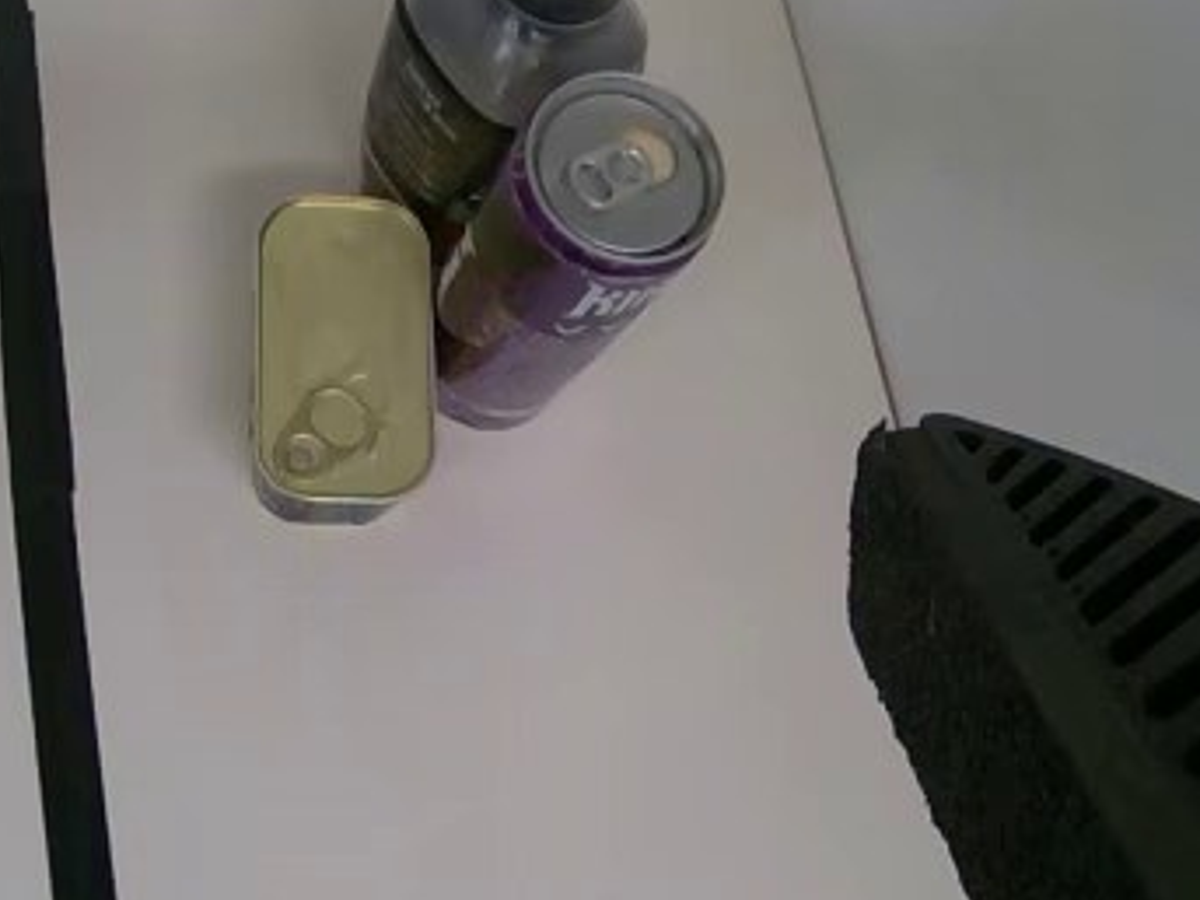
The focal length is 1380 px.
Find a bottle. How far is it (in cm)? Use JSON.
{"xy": [509, 8], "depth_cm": 37.3}
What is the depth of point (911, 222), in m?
0.512
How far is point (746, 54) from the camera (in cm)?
56.5
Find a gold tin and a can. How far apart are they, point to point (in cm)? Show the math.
Gold tin: pixel (348, 306), depth ~ 43.7 cm
Can: pixel (603, 208), depth ~ 35.0 cm
Difference in the image plane ~ 7.6 cm
Depth difference = 43.7 - 35.0 = 8.7 cm
Straight-line distance = sqrt(difference in the image plane**2 + depth difference**2) = sqrt(7.6**2 + 8.7**2) = 11.6 cm
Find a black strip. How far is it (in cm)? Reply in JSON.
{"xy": [36, 400], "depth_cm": 45.1}
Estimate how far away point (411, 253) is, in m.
0.445
